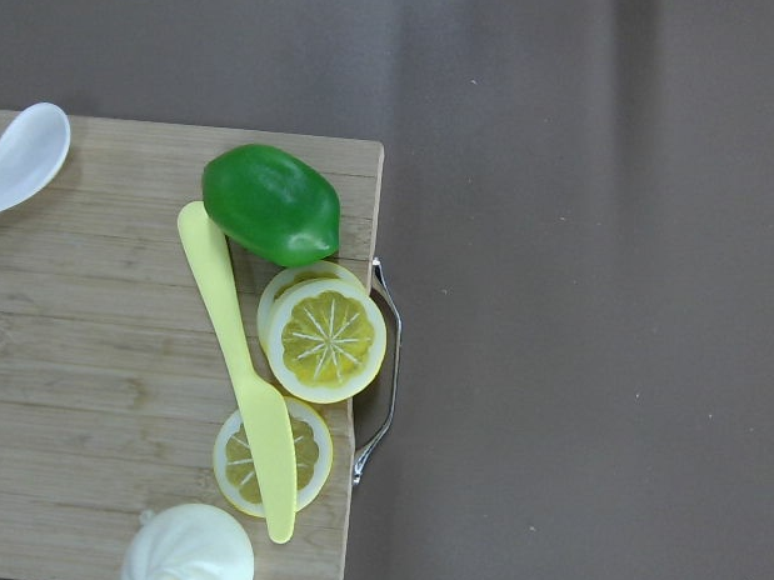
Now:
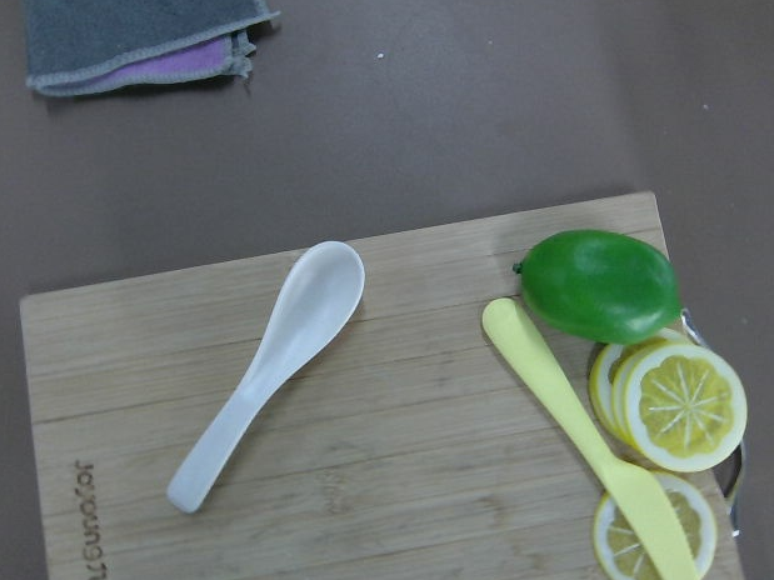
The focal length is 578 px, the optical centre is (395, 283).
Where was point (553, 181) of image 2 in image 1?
[305, 115]
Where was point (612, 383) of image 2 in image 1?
[273, 303]
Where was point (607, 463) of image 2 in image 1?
[243, 376]
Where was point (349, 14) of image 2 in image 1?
out of view
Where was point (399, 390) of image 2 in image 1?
[87, 261]
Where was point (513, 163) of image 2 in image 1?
[274, 88]
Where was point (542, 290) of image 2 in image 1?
[206, 189]
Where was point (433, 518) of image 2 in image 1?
[79, 384]
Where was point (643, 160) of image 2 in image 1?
[397, 117]
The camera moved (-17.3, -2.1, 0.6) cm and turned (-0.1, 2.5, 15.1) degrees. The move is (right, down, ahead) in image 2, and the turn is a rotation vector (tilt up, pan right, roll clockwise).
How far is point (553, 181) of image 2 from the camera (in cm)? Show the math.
Same point in image 1: (305, 115)
Lens distortion: small
Corrected for the turn = (305, 115) rotated by (0.1, -2.5, -15.1) degrees = (238, 145)
Shift in x = 238 - 553 = -315 px
Pixels from centre = 238 - 395 = -157 px
Depth = (focal length * move right - pixels from centre * move ahead) / shift = (578 * (-17.3) - (-157) * 0.6) / (-315) = (-9999.4 - (-94.2)) / (-315) = -9905.2 / (-315) = 31.4 cm
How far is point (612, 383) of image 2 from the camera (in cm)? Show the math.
Same point in image 1: (273, 303)
Lens distortion: small
Corrected for the turn = (273, 303) rotated by (0.1, -2.5, -15.1) degrees = (256, 337)
Shift in x = 256 - 612 = -356 px
Pixels from centre = 256 - 395 = -139 px
Depth = (focal length * move right - pixels from centre * move ahead) / shift = (578 * (-17.3) - (-139) * 0.6) / (-356) = (-9999.4 - (-83.4)) / (-356) = -9916 / (-356) = 27.9 cm
